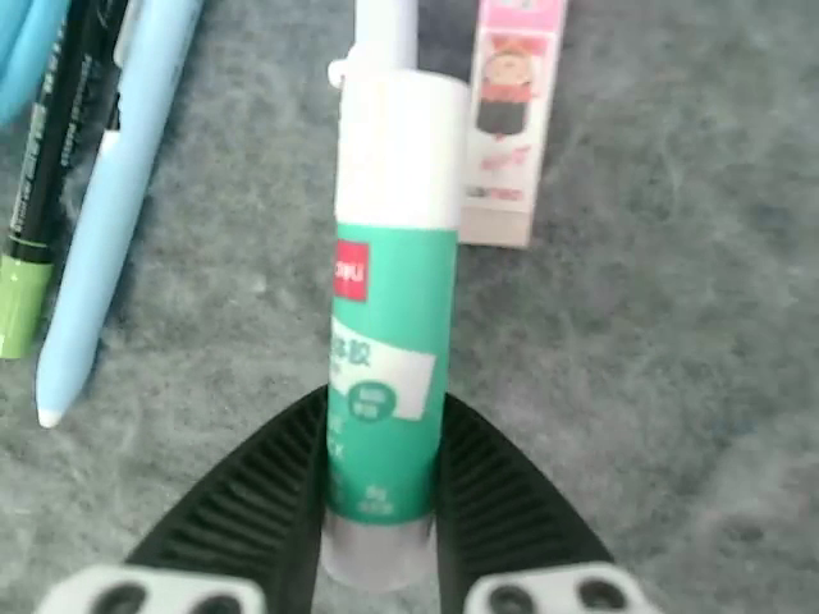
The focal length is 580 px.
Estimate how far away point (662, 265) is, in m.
0.136
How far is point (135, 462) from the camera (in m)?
0.154
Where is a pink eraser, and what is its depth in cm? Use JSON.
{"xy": [508, 120], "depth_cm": 11.8}
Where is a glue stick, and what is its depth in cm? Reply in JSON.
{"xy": [392, 296], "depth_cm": 9.8}
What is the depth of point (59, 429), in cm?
15.4
